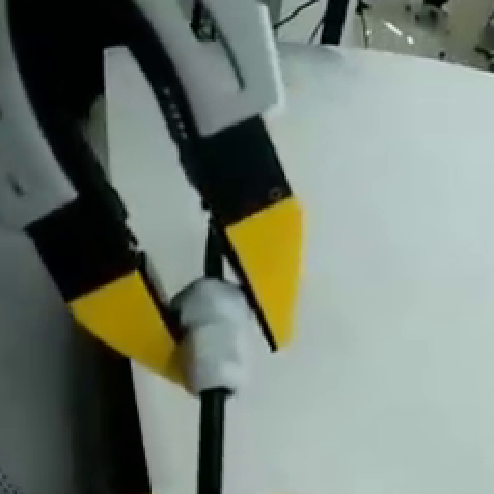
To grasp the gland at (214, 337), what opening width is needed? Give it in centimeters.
Roughly 2.1 cm
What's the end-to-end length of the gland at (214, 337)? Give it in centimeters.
Roughly 3.3 cm
